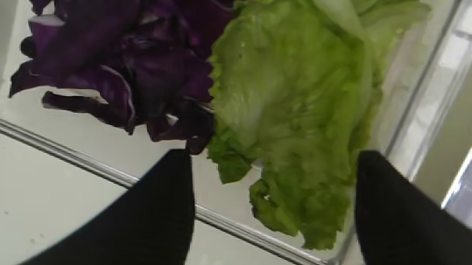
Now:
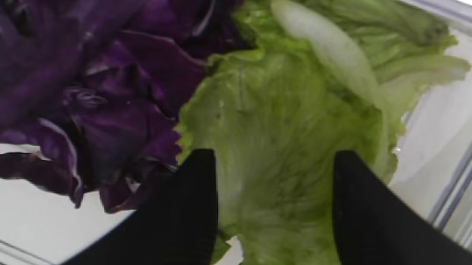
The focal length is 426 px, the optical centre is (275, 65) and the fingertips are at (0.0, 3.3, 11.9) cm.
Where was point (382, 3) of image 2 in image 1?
out of view
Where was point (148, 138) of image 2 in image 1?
[185, 79]
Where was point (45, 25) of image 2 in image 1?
out of view
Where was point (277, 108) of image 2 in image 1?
[285, 45]
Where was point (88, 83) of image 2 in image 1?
[141, 31]
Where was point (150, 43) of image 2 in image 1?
out of view
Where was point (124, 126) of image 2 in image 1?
[167, 69]
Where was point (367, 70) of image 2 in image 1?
[353, 13]
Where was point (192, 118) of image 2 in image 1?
[221, 53]
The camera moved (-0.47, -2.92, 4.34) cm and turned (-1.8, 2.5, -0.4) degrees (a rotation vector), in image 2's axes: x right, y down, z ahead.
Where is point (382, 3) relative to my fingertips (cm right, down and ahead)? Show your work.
Same point in image 1: out of view, so can't triangulate
Depth ~ 13.4 cm
Right of the camera = (x - centre x) * depth / focal length = (382 - 275) * 13.4 / 426 = 3.4 cm
Down from the camera = (y - centre y) * depth / focal length = (3 - 65) * 13.4 / 426 = -2.0 cm
Offset = (right, down, depth) - fingertips = (3.4, -2.0, 13.4) - (0.0, 3.3, 11.9) = (3.4, -5.3, 1.5) cm
If I closed now, would that point be between the fingertips? no
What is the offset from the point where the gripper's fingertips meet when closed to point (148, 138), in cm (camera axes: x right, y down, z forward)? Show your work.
Same point in image 1: (185, 79)
Lens distortion: small
Corrected for the turn = (185, 79) rotated by (1.8, -2.5, 0.4) degrees = (165, 65)
Shift in y = 65 - 138 = -73 px
Pixels from centre = 65 - 65 = 0 px
Depth = (focal length * move down - pixels from centre * move ahead) / shift = (426 * (-2.92) - 0 * 4.34) / (-73) = (-1243.92 - 0) / (-73) = -1243.92 / (-73) = 17.0 cm
Right of the camera = (x - centre x) * depth / focal length = (148 - 275) * 17.0 / 426 = -5.1 cm
Down from the camera = (y - centre y) * depth / focal length = (138 - 65) * 17.0 / 426 = 2.9 cm
Offset = (right, down, depth) - fingertips = (-5.1, 2.9, 17.0) - (0.0, 3.3, 11.9) = (-5.1, -0.4, 5.1) cm
If I closed now, would that point be between the fingertips? no
